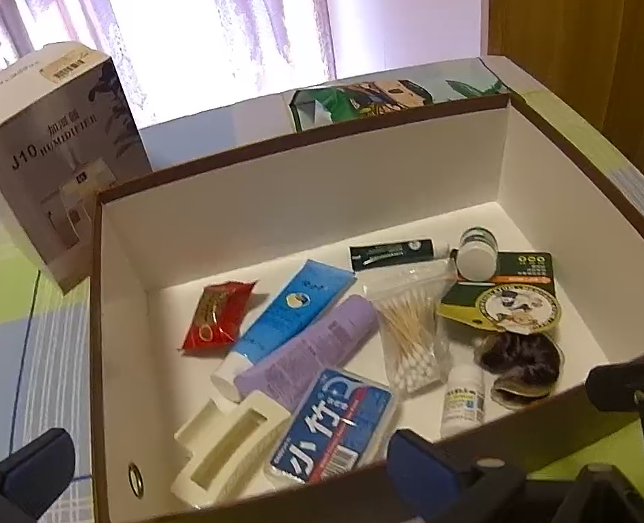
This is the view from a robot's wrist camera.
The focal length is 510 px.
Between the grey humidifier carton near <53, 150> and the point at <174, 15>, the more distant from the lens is the point at <174, 15>.
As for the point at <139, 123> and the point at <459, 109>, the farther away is the point at <139, 123>.
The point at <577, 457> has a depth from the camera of 29 cm.
